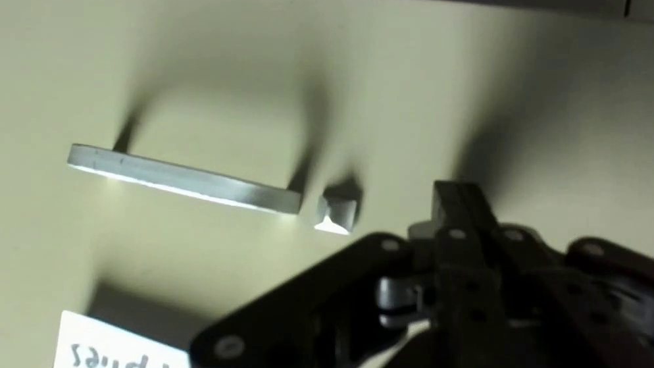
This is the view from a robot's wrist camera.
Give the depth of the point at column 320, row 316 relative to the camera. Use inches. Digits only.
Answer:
4
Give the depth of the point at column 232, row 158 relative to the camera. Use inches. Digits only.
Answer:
9
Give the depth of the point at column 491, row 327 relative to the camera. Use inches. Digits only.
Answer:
3
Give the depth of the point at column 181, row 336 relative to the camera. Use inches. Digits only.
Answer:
9
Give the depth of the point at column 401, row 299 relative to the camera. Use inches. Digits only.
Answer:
5
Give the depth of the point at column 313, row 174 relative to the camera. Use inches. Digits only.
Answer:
9
